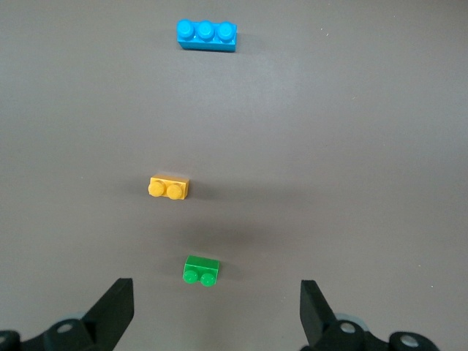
Trimming the image upward from its lower edge, which of the blue brick located at 195,36 or the small orange-yellow plastic block located at 170,186 is the first to be trimmed off?
the small orange-yellow plastic block
Sliding a ruler held flat across the picture from its top edge downward, which of the small orange-yellow plastic block located at 170,186 or the green brick located at 200,270 does the ruler reach first?
the small orange-yellow plastic block
